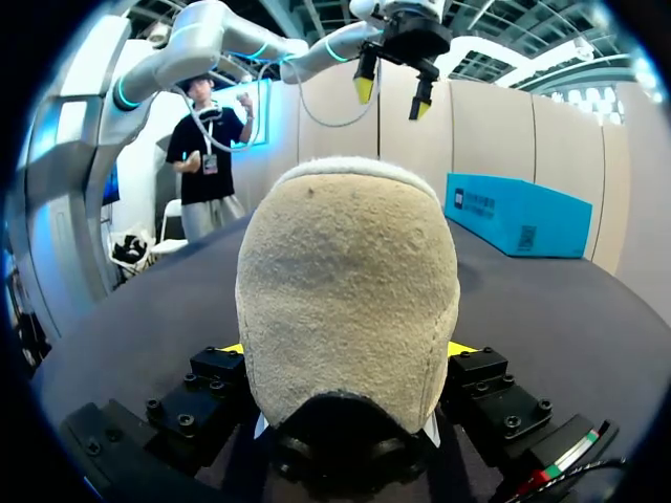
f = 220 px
1. Let me know the depth of pixel (308, 205). [metres]
0.054
2. Say how far pixel (225, 156) is from pixel (516, 342). [metres]
1.478
3. For this image, determine the depth of pixel (472, 108). [metres]
1.368
4. In terms of distance from the camera, does pixel (427, 88) exceed pixel (516, 342)? Write 1 for yes and 0 for no.
1
5. Looking at this photo, would you say pixel (343, 346) is nearer to the camera than pixel (511, 284)? Write 1 for yes and 0 for no.
1
6. does pixel (225, 156) exceed 0.4m in distance from the camera
Write 1 for yes and 0 for no.
1
